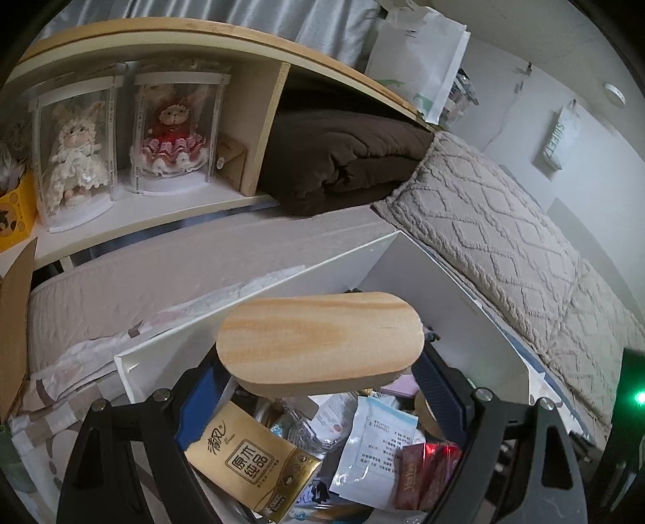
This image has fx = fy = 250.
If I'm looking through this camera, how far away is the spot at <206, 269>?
~0.301 m

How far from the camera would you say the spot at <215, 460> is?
~0.106 m

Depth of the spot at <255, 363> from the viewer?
~0.086 m

